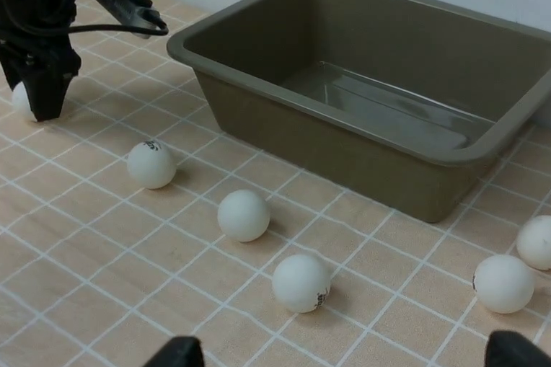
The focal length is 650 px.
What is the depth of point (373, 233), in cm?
51.3
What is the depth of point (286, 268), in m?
0.438
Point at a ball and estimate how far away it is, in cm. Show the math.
Location: (301, 280)
Edges: (301, 254), (301, 313)
Apparent size = 313 - 254 = 59 px
Physical size: about 3.9 cm
Depth = focal length * physical size / apparent size = 650 * 3.9 / 59 = 43.0 cm
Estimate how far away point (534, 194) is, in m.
0.550
